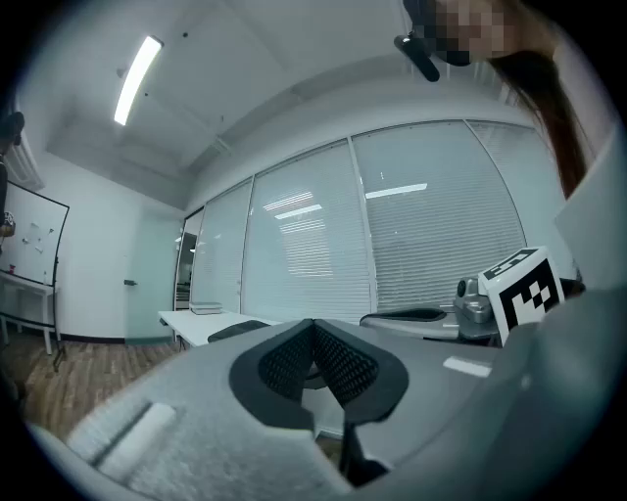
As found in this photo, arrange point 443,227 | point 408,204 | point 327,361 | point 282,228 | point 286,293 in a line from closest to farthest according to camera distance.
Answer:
point 327,361 < point 443,227 < point 408,204 < point 286,293 < point 282,228

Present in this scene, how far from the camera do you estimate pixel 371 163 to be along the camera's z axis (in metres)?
1.01

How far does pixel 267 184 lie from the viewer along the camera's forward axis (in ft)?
4.73

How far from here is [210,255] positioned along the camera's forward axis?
160.3 cm

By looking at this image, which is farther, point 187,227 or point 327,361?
point 187,227

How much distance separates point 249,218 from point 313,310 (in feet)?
3.57

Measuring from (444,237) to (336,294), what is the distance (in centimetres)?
75.2

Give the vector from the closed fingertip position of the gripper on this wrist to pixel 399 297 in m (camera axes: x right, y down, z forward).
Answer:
(0.479, 0.233, 0.639)

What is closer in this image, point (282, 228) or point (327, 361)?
point (327, 361)

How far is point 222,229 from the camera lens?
5.260 feet

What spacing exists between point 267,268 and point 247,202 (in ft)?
2.74

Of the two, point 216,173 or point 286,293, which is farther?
point 216,173

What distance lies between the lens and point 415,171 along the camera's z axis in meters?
0.86

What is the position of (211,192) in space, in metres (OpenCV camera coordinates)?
(-1.623, -0.882, 1.986)

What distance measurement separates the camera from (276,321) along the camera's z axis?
3.365ft

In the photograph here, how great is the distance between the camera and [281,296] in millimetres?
1067

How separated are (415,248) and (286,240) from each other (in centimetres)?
91.2

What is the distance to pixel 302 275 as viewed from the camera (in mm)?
1040

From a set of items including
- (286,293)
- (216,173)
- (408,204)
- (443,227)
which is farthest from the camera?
(216,173)

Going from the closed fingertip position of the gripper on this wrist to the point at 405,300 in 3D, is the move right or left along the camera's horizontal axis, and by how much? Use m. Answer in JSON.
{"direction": "right", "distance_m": 0.509}

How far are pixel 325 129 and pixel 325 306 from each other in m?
1.67

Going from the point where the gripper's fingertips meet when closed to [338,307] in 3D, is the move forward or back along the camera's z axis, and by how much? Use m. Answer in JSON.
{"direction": "forward", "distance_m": 0.776}

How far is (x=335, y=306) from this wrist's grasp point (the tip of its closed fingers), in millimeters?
859

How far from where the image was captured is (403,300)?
0.74 metres

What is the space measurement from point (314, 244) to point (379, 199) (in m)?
0.55

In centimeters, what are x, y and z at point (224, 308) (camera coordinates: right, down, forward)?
(-88.7, 61.1, 128.6)

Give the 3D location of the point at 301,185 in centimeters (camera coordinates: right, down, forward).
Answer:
(-11.0, -55.4, 124.7)
